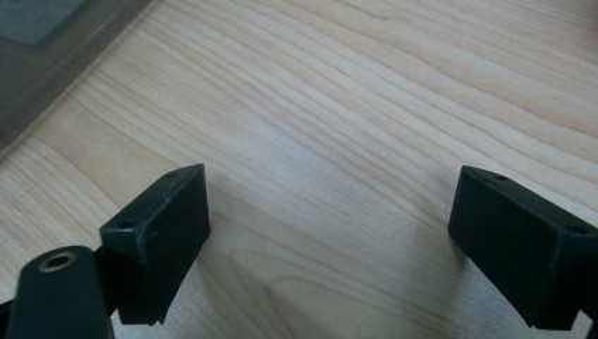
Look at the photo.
- which of the spot at pixel (477, 230) and the spot at pixel (110, 173) does the camera see from farther away
- The spot at pixel (110, 173) is further away.
- what is distance of the spot at pixel (406, 191) to the camera
- 10.7 cm or so.
- What's the z-distance of the spot at pixel (120, 120) from the camera?
- Roughly 12.2 cm from the viewpoint.
